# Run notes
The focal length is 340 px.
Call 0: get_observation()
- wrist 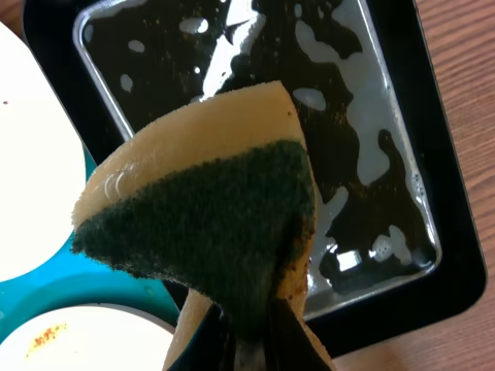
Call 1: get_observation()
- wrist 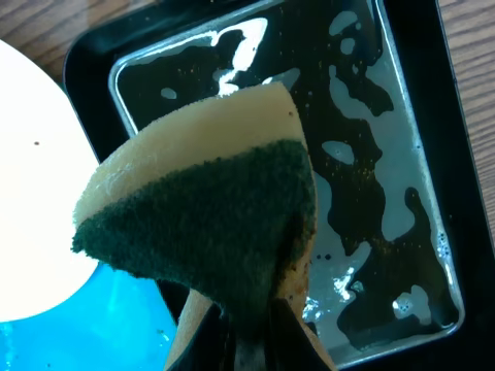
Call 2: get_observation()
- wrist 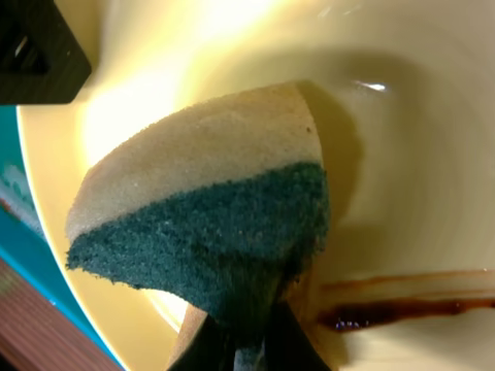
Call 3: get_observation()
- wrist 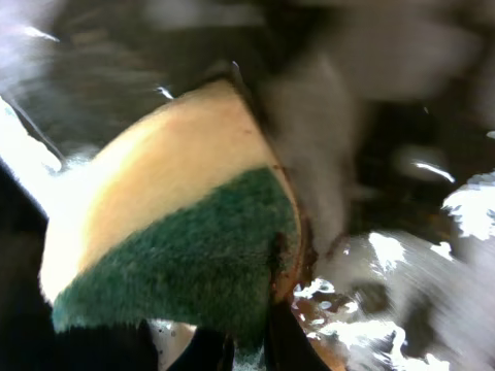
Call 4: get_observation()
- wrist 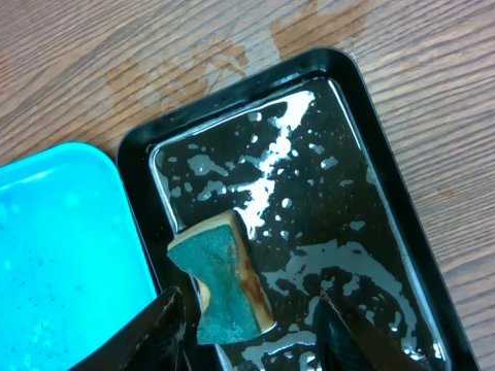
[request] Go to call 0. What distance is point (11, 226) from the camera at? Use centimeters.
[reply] 23.0 centimetres
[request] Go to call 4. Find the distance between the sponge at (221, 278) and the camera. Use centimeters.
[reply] 25.0 centimetres
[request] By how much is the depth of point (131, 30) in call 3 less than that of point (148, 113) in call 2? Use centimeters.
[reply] 3.7 centimetres
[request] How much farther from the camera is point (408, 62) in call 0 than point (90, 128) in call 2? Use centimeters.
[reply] 7.2 centimetres
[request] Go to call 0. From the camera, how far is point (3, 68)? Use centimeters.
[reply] 19.0 centimetres
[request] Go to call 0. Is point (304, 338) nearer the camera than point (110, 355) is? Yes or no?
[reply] Yes
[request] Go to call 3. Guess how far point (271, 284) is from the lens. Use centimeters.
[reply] 8.6 centimetres
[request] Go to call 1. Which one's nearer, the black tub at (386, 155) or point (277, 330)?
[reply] Point (277, 330)
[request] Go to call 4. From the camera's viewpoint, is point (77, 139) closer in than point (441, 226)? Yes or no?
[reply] No
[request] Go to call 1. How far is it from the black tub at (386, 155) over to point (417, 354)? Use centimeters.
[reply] 14.7 centimetres
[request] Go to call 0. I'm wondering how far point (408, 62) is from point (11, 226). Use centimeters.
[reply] 27.7 centimetres
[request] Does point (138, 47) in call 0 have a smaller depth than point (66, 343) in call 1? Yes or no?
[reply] Yes
